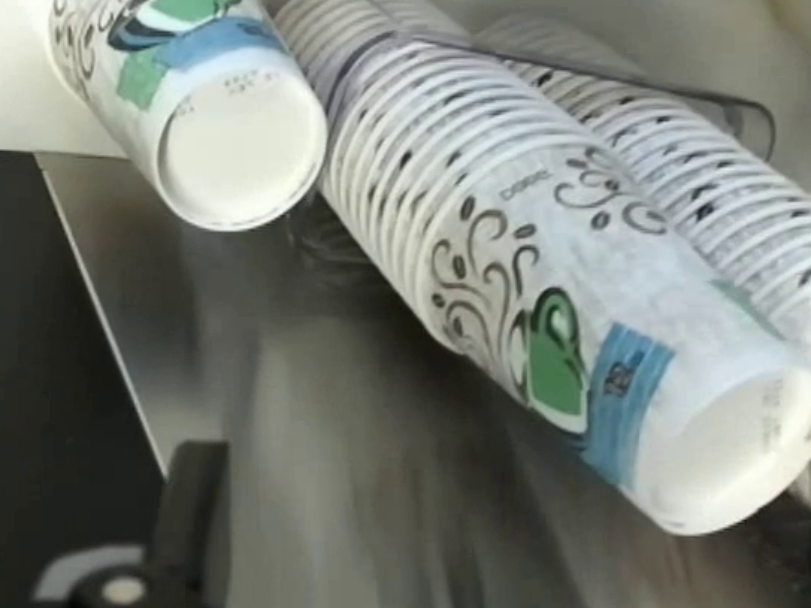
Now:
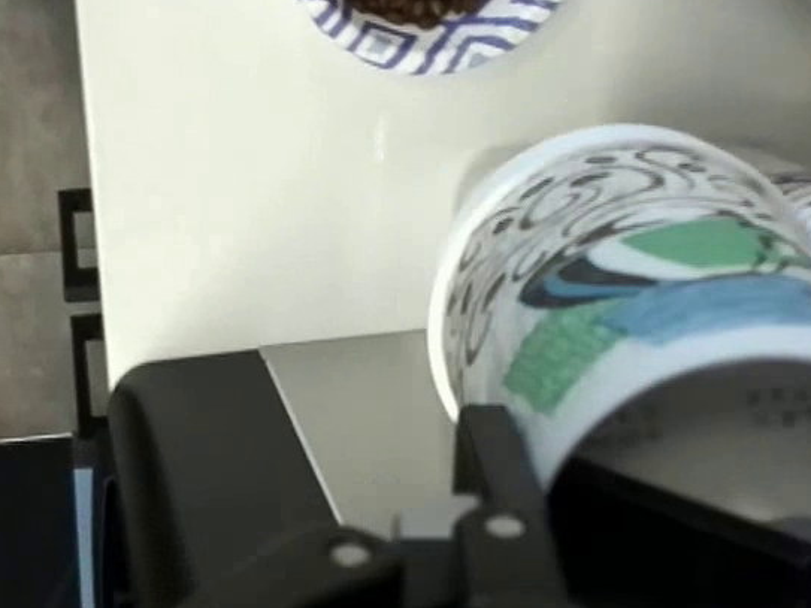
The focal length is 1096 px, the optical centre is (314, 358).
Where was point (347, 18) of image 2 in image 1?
out of view
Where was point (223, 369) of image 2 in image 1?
out of view
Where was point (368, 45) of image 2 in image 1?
out of view
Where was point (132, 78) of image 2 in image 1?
out of view
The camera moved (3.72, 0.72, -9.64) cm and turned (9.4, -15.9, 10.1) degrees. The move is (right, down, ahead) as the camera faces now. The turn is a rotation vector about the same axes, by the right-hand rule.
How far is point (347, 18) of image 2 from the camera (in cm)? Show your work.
Same point in image 1: out of view, so can't triangulate
Depth by eye ≈ 49.9 cm
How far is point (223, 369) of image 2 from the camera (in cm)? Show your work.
Same point in image 1: out of view, so can't triangulate
Depth by eye ≈ 57.6 cm
